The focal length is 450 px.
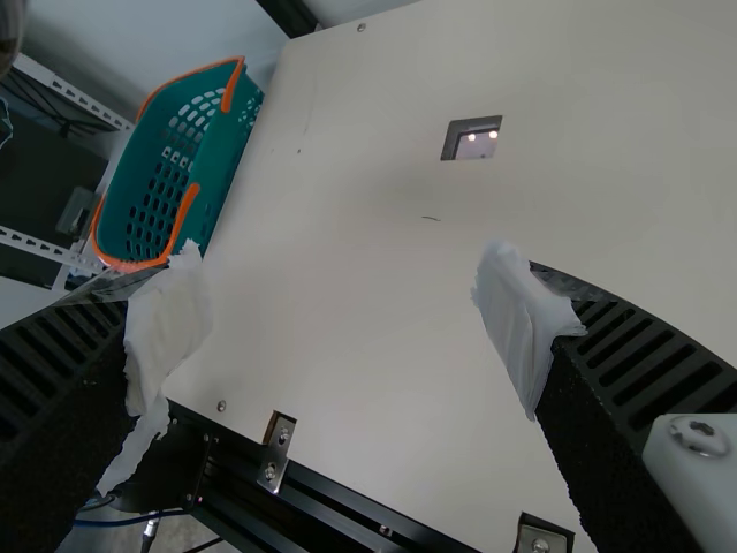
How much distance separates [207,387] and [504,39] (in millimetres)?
556

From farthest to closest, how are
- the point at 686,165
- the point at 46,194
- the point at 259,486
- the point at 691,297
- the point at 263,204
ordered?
the point at 46,194
the point at 263,204
the point at 259,486
the point at 686,165
the point at 691,297

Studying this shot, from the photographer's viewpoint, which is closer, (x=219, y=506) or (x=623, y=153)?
(x=623, y=153)

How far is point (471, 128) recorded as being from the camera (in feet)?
1.624

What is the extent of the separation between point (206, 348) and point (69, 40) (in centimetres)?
90.5

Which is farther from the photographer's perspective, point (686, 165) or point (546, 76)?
point (546, 76)

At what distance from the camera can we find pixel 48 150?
3.530ft

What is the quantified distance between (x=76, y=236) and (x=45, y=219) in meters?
0.074

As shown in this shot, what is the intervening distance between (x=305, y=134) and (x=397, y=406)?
0.407 meters

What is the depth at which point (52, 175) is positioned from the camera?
1078mm

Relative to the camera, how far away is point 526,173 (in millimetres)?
442

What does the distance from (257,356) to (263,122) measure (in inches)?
14.90

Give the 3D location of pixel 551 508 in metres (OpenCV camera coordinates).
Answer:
(0.137, 0.176, 0.339)

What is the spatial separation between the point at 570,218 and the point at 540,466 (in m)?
0.213

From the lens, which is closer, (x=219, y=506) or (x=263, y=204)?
(x=219, y=506)

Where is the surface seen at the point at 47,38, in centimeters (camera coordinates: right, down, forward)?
(-76.0, -56.0, 105.6)

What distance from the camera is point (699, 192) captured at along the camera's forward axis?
13.99 inches

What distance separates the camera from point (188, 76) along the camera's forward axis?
816 millimetres

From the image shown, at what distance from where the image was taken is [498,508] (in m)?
0.359

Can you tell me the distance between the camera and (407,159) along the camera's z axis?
1.735ft

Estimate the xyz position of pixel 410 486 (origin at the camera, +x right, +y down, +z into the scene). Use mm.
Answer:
(37, 189, 403)

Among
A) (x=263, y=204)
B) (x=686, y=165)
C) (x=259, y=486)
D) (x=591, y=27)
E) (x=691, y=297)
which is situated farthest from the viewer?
(x=263, y=204)

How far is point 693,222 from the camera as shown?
1.152 feet
